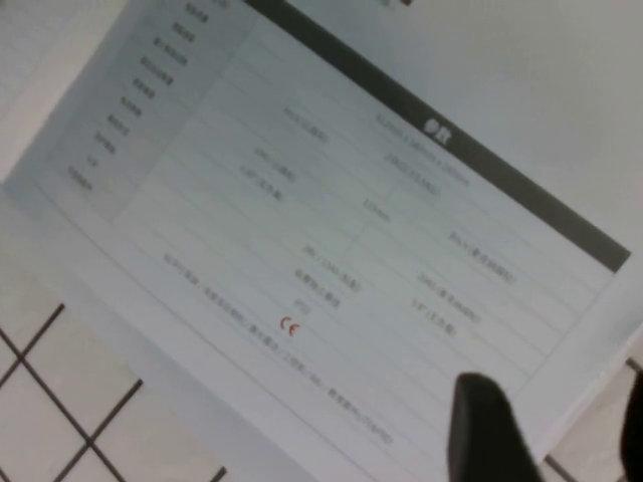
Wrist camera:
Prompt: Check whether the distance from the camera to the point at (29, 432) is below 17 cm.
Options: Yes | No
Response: No

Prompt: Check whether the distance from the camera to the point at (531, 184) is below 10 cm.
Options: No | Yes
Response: No

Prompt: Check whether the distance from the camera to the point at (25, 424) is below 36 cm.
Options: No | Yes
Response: Yes

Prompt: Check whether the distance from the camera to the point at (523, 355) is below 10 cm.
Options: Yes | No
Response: No

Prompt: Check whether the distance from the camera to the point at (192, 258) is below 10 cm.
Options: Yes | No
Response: No

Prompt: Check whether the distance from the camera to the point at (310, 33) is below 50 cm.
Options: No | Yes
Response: Yes

